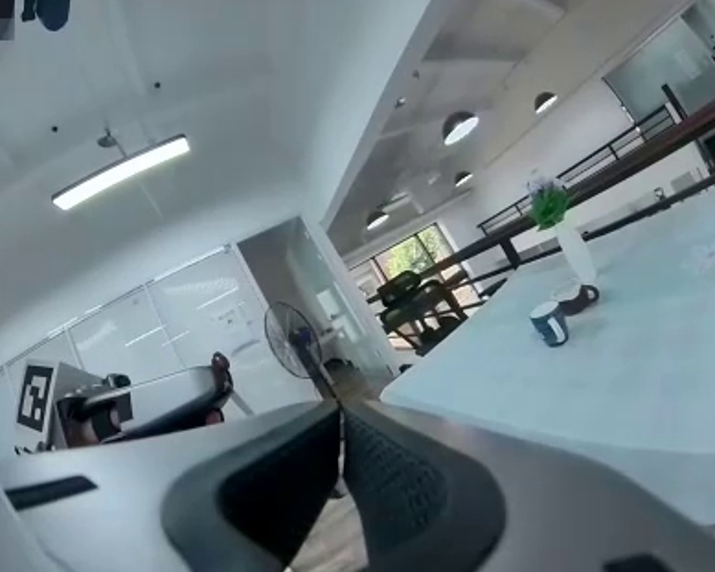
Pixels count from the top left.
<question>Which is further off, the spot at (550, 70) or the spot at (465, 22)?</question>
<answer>spot at (550, 70)</answer>
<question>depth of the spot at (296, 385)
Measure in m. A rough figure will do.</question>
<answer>3.0</answer>
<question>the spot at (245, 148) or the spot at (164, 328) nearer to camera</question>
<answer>spot at (164, 328)</answer>
